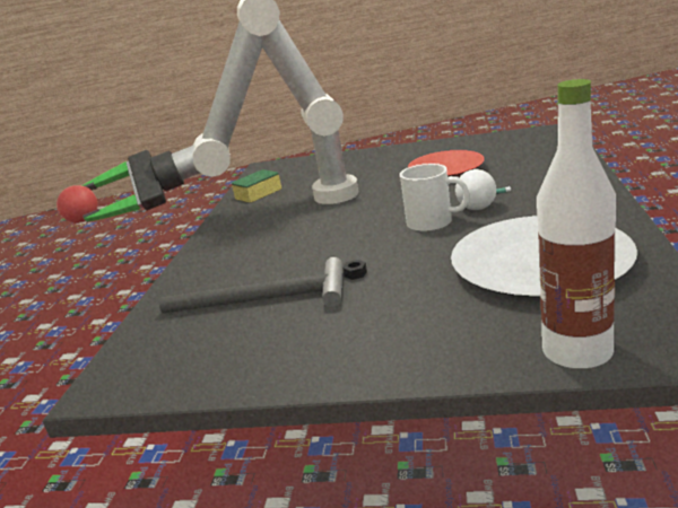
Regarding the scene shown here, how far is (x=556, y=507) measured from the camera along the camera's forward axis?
1.32m

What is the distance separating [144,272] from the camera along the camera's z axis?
281.1cm

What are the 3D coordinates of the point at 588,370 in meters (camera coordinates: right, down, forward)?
(0.269, 0.126, 0.681)

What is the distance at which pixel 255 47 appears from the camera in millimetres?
1155

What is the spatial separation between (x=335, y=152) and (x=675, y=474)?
99.1cm

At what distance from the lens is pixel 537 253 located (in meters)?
0.94

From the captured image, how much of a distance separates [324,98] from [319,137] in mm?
78

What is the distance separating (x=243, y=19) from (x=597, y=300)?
2.571 ft

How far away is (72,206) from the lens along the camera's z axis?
3.875 ft

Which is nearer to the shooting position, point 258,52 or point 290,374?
point 290,374

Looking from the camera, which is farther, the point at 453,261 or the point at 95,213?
the point at 95,213

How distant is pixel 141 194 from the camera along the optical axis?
118.8 centimetres

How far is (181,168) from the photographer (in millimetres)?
1218

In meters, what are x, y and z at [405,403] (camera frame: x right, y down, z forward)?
(0.073, 0.164, 0.694)

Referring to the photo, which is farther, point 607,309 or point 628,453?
point 628,453

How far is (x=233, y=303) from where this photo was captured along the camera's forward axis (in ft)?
3.14

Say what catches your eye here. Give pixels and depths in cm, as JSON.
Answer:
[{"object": "mug", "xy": [429, 196], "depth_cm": 106.0}, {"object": "bottle", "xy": [576, 241], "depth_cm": 62.4}, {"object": "plate", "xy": [452, 161], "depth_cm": 137.3}, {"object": "ball", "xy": [477, 190], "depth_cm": 108.6}]

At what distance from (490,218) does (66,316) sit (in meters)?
2.01
